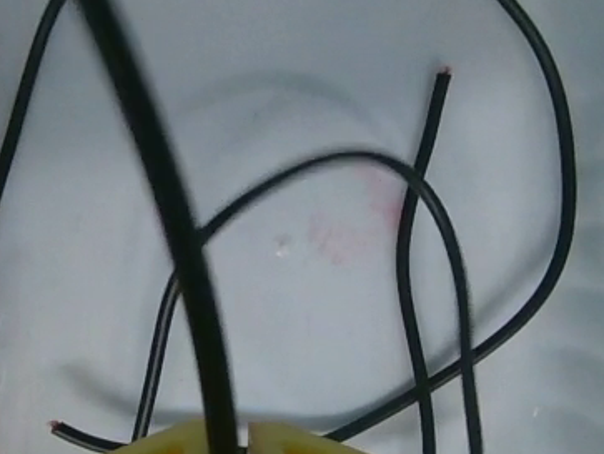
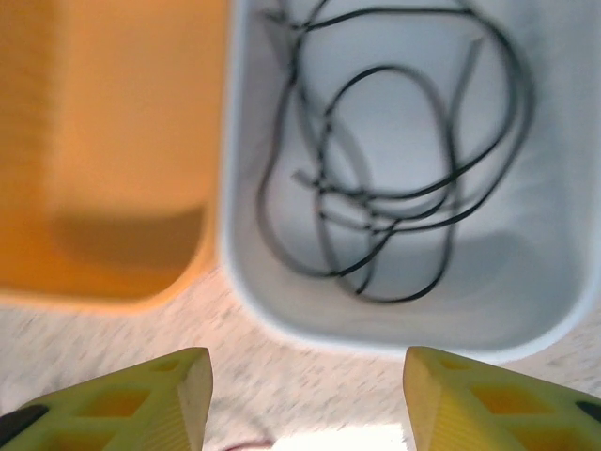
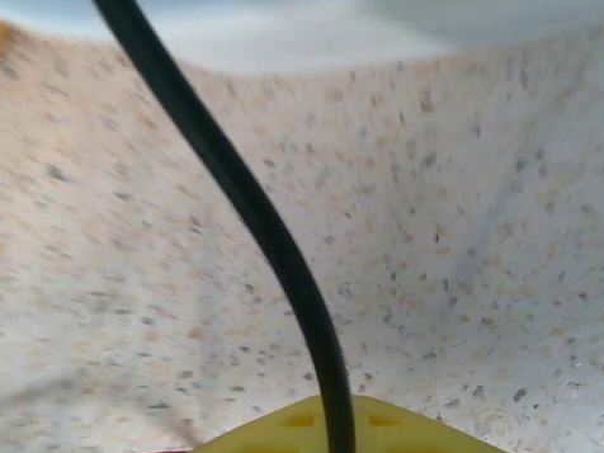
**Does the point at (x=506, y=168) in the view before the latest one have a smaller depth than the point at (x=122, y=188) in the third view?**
no

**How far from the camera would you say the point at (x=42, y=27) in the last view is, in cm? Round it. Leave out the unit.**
7

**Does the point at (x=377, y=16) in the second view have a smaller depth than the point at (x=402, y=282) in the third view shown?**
no

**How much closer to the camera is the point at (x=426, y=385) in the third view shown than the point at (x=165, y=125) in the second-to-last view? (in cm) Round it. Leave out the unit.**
13

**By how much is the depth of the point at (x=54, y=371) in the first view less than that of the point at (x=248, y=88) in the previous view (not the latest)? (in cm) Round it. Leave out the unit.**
4

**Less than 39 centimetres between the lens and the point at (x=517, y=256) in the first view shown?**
yes

